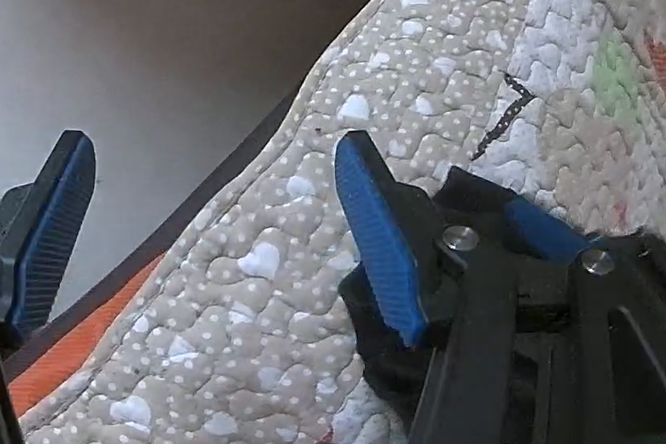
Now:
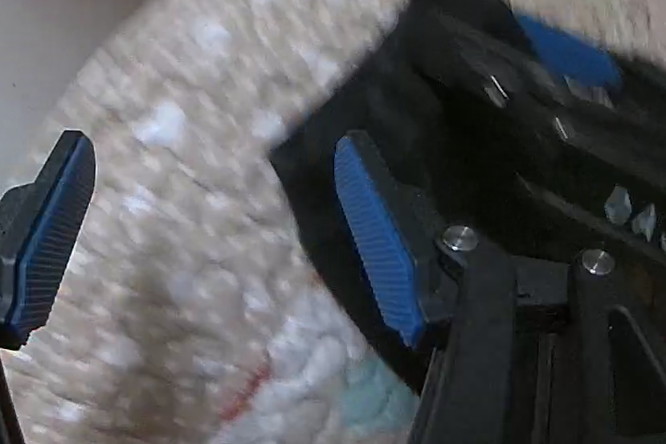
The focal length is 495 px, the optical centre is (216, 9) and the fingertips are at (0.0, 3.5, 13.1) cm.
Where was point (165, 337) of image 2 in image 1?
[257, 414]
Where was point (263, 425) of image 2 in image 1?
out of view
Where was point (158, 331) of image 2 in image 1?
[251, 410]
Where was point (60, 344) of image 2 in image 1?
[173, 419]
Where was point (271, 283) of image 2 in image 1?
[337, 375]
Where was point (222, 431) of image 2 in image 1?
out of view
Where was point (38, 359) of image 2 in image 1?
[153, 429]
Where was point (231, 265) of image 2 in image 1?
[309, 362]
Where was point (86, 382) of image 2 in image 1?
out of view
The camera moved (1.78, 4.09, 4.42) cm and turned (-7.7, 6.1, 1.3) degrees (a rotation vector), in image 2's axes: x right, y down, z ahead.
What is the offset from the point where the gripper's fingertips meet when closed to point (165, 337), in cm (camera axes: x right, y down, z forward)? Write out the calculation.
Same point in image 1: (257, 414)
Lens distortion: too large to triangulate
Estimated depth ≈ 12.7 cm
Right of the camera ≈ -1.5 cm
Down from the camera ≈ 10.0 cm
From the fingertips = (right, down, depth) - fingertips = (-1.5, 10.0, 12.7) - (0.0, 3.5, 13.1) = (-1.5, 6.5, -0.4) cm
Between the fingers? no
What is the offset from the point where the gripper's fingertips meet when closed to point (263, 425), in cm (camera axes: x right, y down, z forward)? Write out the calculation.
Same point in image 1: out of view, so can't triangulate
Estimated depth ≈ 11.8 cm
Right of the camera ≈ 1.5 cm
Down from the camera ≈ 13.5 cm
From the fingertips = (right, down, depth) - fingertips = (1.5, 13.5, 11.8) - (0.0, 3.5, 13.1) = (1.5, 10.0, -1.3) cm
Between the fingers? no
